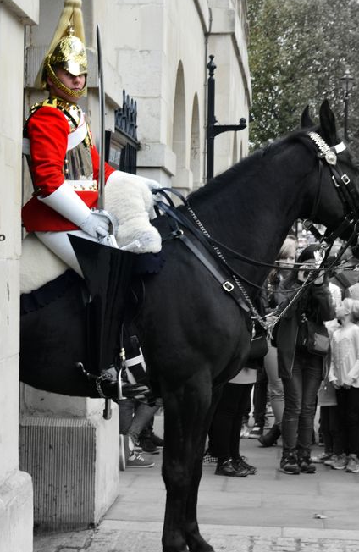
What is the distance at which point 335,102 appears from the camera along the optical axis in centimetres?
4232

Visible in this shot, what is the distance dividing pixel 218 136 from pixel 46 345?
16155 millimetres

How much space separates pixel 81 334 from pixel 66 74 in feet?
4.60

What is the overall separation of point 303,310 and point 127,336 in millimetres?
3998

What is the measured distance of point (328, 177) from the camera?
19.5 ft

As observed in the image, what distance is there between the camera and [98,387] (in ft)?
17.5

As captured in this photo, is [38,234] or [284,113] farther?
[284,113]

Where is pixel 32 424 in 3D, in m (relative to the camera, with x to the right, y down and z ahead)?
(-0.97, 0.99, 6.61)

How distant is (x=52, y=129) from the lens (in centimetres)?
519

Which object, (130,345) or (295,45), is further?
(295,45)

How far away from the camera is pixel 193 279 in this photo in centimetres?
543

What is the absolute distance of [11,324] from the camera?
4.71 metres

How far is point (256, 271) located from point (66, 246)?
1.19 m

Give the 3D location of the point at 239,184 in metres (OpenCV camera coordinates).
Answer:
(0.35, -0.54, 5.82)

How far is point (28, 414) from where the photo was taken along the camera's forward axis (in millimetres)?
6738

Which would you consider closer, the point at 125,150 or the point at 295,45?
the point at 125,150

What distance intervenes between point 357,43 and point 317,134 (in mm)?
40479

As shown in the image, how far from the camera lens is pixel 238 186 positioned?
5.82 meters

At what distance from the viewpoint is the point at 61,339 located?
524cm

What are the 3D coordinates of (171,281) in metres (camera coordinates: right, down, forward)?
(-0.04, 0.03, 5.39)

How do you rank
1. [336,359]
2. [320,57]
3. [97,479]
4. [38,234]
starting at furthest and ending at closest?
[320,57] > [336,359] > [97,479] > [38,234]

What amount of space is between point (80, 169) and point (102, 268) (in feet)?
2.40

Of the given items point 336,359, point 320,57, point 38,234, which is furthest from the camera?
point 320,57
